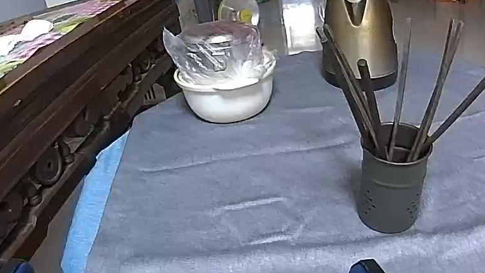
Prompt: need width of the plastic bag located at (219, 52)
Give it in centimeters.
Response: Approx. 14.9cm.

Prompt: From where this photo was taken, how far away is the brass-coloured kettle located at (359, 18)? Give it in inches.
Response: Approx. 23.8in.

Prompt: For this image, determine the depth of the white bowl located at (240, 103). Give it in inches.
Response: Approx. 25.0in.

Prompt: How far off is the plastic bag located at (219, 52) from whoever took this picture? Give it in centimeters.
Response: Approx. 59.5cm.

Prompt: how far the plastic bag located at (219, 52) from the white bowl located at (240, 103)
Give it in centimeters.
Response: Approx. 9.5cm.

